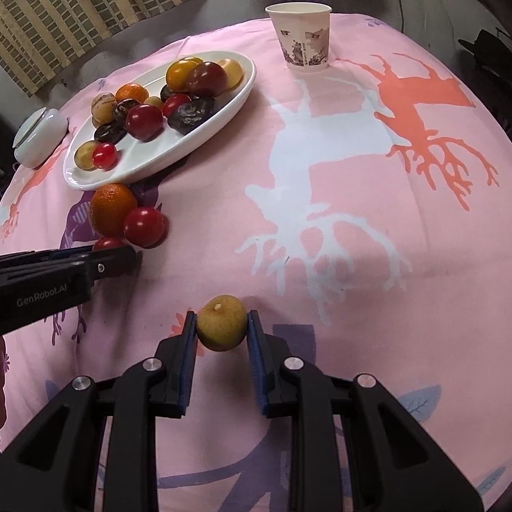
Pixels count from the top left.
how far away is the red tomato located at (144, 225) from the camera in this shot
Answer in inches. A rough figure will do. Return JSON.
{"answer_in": 6}

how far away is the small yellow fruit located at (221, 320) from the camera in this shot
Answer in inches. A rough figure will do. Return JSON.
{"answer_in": 4}

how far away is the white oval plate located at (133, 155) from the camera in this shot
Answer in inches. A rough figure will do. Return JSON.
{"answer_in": 9}

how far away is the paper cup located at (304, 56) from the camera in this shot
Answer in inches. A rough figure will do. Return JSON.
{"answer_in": 7}

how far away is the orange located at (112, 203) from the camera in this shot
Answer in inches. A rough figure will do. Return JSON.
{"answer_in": 7}

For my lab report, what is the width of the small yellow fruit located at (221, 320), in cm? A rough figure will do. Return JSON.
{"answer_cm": 2}

